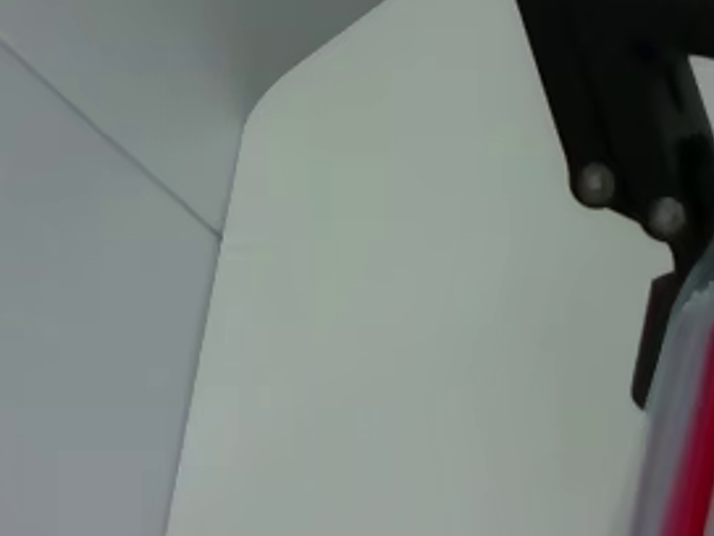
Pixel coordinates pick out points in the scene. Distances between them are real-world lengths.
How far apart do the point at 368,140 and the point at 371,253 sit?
65mm

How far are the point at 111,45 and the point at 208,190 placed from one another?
68 millimetres

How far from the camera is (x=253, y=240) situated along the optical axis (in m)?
0.59

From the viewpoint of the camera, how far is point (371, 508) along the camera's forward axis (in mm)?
432

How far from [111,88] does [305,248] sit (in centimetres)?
10.9

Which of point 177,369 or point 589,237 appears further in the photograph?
point 177,369

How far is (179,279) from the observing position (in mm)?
591

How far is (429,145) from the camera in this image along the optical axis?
524 millimetres

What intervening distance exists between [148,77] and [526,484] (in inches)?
11.53

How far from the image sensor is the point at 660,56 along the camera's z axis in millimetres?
138

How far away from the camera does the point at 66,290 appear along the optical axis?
546mm

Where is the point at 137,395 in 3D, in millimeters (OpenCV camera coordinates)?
(-76, 44, 551)

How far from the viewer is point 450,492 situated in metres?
0.41

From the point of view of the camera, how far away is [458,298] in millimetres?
456

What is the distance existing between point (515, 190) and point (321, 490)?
10.2cm

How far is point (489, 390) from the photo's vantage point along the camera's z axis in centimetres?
41.9

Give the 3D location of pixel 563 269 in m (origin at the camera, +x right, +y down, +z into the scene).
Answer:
(0.053, 0.000, 0.422)

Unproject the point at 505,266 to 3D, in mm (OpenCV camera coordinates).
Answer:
(41, 0, 446)

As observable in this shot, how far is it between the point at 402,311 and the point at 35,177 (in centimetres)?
15.5

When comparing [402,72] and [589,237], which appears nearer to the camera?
[589,237]
